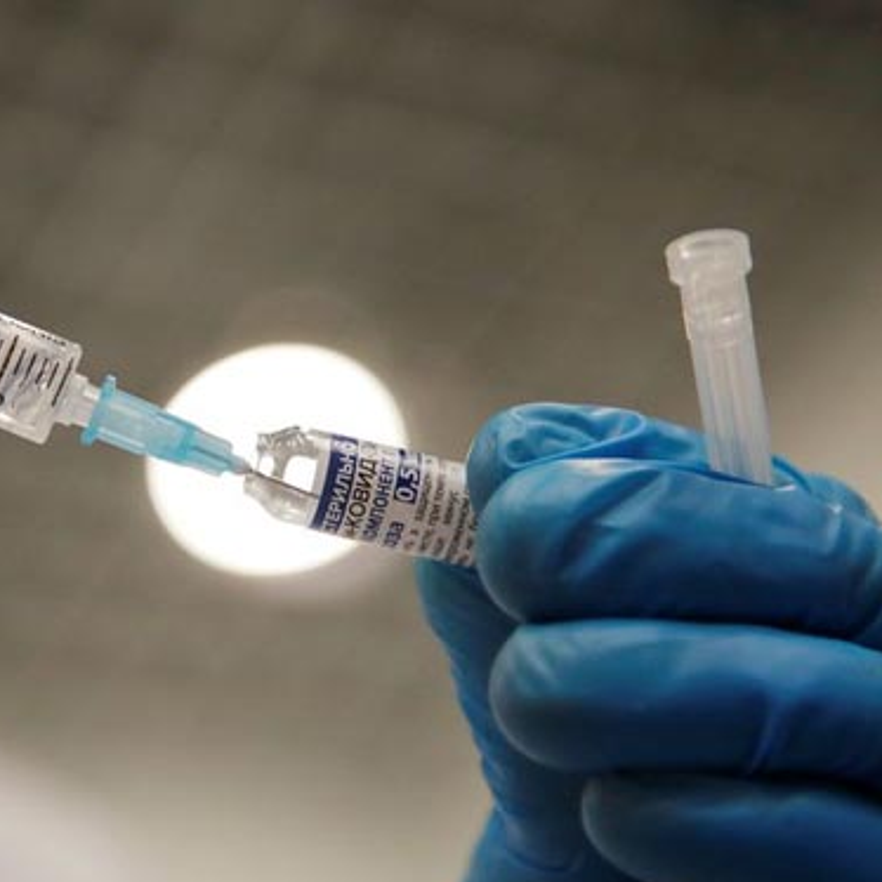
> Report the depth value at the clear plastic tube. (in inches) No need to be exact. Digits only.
7
